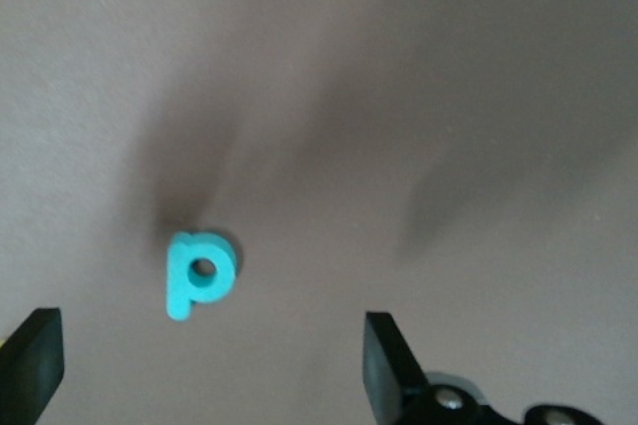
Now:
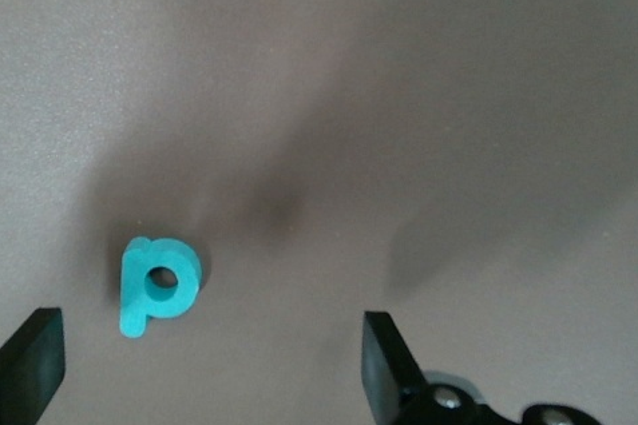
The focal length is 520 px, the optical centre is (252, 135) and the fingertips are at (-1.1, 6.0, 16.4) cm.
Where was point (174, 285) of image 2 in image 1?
[213, 273]
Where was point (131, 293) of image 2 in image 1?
[176, 281]
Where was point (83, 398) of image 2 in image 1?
[137, 374]
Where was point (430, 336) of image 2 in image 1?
[436, 309]
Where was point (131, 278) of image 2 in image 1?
[176, 268]
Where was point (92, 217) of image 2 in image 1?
[139, 206]
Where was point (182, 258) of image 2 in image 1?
[220, 250]
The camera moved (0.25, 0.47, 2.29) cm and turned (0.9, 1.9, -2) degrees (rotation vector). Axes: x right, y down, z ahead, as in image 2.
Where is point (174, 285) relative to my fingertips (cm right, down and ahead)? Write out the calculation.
Same point in image 1: (213, 273)
Lens distortion: small, but the point shifts too little to triangulate reliably
Estimated depth ~ 16.9 cm
Right of the camera = (x - centre x) * depth / focal length = (174 - 252) * 16.9 / 520 = -2.5 cm
Down from the camera = (y - centre y) * depth / focal length = (285 - 135) * 16.9 / 520 = 4.9 cm
Offset = (right, down, depth) - fingertips = (-2.5, 4.9, 16.9) - (-1.1, 6.0, 16.4) = (-1.4, -1.1, 0.5) cm
Would closing now pinch that exact spot? maybe
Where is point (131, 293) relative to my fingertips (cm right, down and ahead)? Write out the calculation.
Same point in image 1: (176, 281)
Lens distortion: small
Without the rotation = (176, 281) rotated by (-0.9, -1.9, 2) degrees = (153, 288)
Shift in x = 153 - 131 = 22 px
Pixels from centre = 153 - 252 = -99 px
Depth = (focal length * move right - pixels from centre * move ahead) / shift = (520 * 0.25 - (-99) * 2.29) / 22 = (130 - (-226.71)) / 22 = 356.71 / 22 = 16.2 cm
Right of the camera = (x - centre x) * depth / focal length = (131 - 252) * 16.2 / 520 = -3.8 cm
Down from the camera = (y - centre y) * depth / focal length = (293 - 135) * 16.2 / 520 = 4.9 cm
Offset = (right, down, depth) - fingertips = (-3.8, 4.9, 16.2) - (-1.1, 6.0, 16.4) = (-2.7, -1.1, -0.2) cm
Would closing now pinch that exact spot? maybe
